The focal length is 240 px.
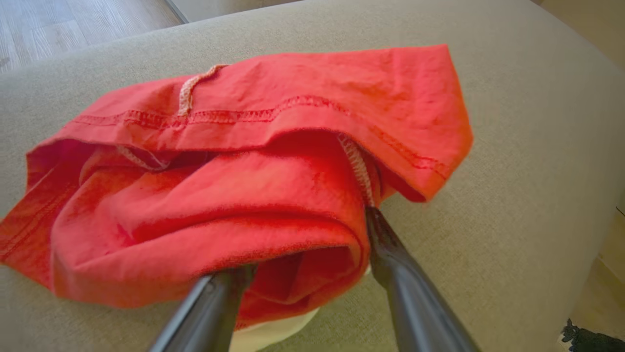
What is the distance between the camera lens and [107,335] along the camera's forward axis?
0.464ft

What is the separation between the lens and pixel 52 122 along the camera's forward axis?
0.641 ft

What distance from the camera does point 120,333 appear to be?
143 mm

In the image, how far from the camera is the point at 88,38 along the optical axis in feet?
2.413

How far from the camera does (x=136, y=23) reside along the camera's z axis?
0.803 meters

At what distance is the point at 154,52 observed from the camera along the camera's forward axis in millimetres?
234

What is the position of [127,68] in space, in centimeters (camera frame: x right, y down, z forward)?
(-17.8, -10.3, 22.8)

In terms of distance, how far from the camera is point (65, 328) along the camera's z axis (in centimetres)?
13.9

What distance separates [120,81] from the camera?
0.227m

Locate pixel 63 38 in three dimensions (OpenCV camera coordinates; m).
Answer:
(-0.788, -0.434, 0.719)

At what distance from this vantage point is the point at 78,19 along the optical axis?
767 mm

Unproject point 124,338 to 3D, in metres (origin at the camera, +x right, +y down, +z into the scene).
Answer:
(-0.115, 0.099, 0.142)
